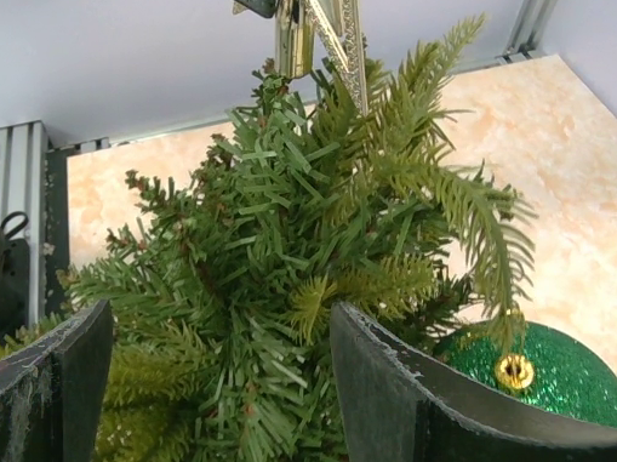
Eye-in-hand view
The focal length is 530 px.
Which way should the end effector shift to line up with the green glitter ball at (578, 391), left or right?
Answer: Right.
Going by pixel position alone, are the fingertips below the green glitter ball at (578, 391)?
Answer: No.
